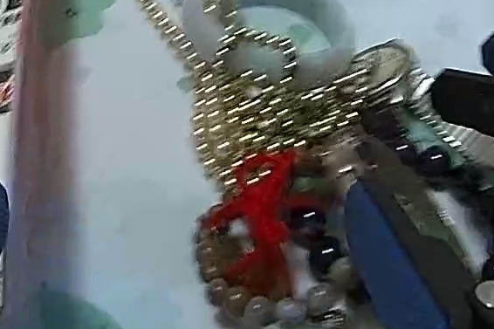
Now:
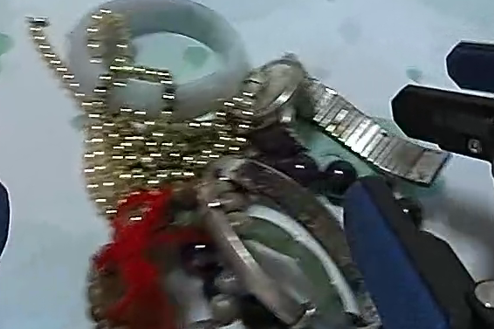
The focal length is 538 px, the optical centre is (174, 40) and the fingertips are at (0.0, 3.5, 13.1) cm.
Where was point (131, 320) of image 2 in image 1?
[245, 282]
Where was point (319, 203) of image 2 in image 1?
[419, 185]
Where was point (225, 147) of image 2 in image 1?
[336, 121]
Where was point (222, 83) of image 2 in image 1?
[330, 60]
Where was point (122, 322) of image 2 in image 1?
[236, 283]
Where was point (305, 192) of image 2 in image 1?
[407, 172]
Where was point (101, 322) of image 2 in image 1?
[211, 282]
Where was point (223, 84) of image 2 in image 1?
[331, 61]
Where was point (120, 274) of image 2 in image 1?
[231, 236]
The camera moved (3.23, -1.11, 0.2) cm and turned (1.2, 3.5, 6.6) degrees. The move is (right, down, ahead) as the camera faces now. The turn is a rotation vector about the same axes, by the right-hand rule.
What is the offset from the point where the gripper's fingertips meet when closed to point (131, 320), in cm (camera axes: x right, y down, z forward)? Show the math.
Same point in image 1: (245, 282)
Lens distortion: too large to triangulate
Estimated depth ≈ 13.5 cm
Right of the camera ≈ -1.2 cm
Down from the camera ≈ 7.8 cm
Offset = (right, down, depth) - fingertips = (-1.2, 7.8, 13.5) - (0.0, 3.5, 13.1) = (-1.2, 4.3, 0.4) cm
Between the fingers? no
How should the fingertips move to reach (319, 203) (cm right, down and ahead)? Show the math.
Same point in image 1: (419, 185)
Lens distortion: too large to triangulate
Estimated depth ≈ 17.3 cm
Right of the camera ≈ 5.0 cm
Down from the camera ≈ 5.6 cm
Offset = (right, down, depth) - fingertips = (5.0, 5.6, 17.3) - (0.0, 3.5, 13.1) = (5.0, 2.1, 4.2) cm
Between the fingers? no
